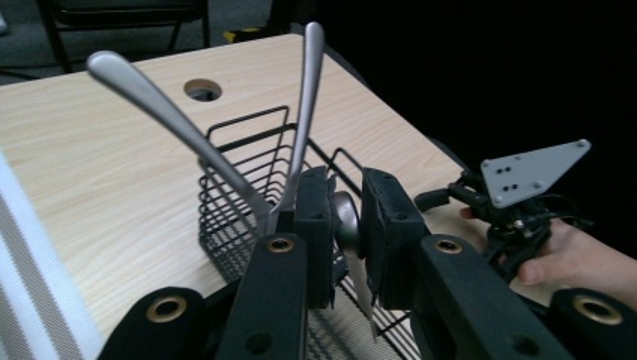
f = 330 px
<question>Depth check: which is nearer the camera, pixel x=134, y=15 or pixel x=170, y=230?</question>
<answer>Pixel x=170, y=230</answer>
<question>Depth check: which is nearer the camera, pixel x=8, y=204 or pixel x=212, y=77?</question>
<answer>Pixel x=8, y=204</answer>
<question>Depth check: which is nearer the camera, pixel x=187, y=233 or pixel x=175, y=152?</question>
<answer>Pixel x=187, y=233</answer>
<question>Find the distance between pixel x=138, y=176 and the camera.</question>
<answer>32.7 cm</answer>
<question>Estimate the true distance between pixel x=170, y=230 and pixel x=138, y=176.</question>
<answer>7.2 cm</answer>
